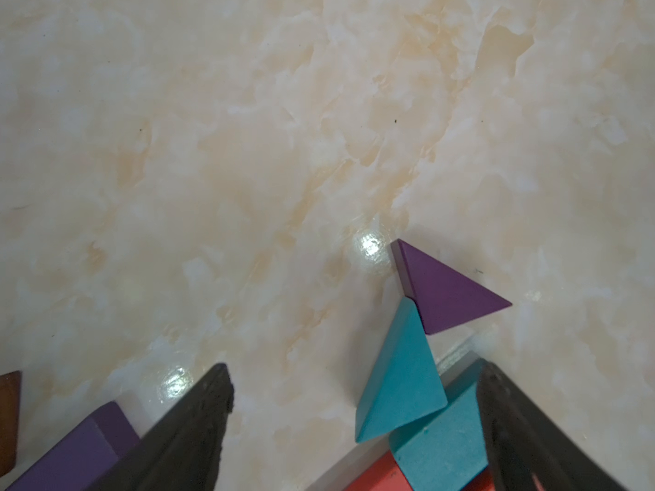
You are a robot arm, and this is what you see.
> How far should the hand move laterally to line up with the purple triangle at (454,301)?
Right: 43 mm.
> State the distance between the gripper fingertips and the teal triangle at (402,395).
46 mm.
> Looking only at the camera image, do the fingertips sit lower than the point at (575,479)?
No.
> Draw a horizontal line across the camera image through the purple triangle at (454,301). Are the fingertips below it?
Yes.
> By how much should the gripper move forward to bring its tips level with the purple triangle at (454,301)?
43 mm.
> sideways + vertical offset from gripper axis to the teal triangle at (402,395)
Right: 19 mm / down: 37 mm.
